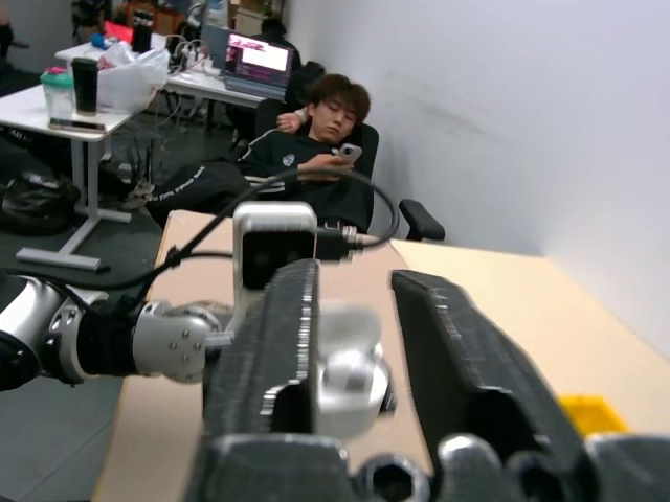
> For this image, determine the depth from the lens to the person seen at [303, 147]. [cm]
roughly 144.9 cm
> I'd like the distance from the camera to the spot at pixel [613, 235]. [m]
roughly 0.754 m
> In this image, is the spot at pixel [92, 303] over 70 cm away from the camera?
no
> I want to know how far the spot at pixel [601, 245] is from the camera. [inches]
roughly 30.6 in
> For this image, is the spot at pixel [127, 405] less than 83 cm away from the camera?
yes
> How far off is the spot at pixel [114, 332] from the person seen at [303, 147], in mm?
roughly 1237 mm
